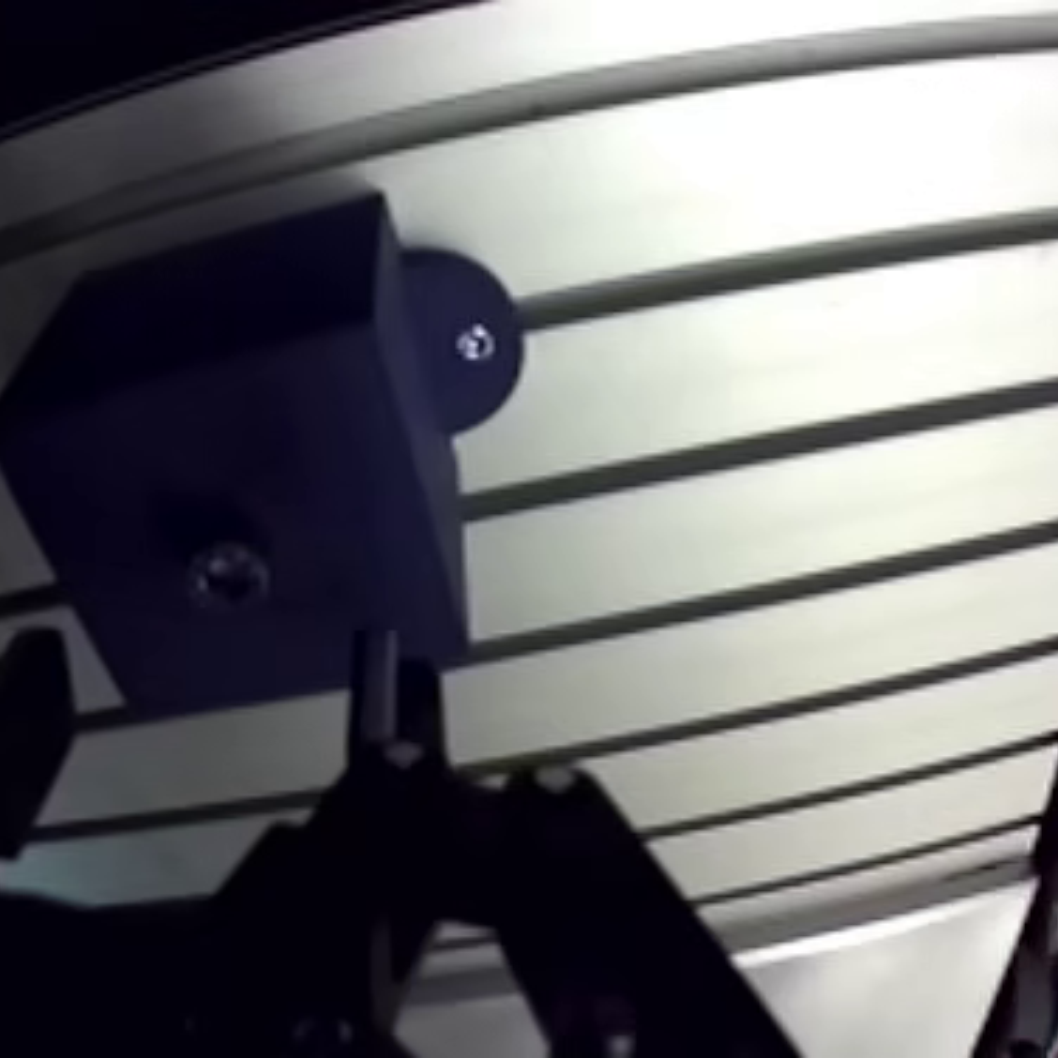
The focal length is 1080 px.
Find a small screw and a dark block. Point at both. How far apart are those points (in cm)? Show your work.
Small screw: at (474, 339), depth ≈ 23.7 cm
Dark block: at (218, 434), depth ≈ 18.4 cm
Difference across the image ≈ 5.5 cm
Depth difference = 23.7 - 18.4 = 5.3 cm
Straight-line distance = sqrt(difference across the image^2 + depth difference^2) = sqrt(5.5^2 + 5.3^2) = 7.6 cm
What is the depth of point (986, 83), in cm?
20.4
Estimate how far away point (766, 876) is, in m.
0.380
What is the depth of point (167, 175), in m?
0.229
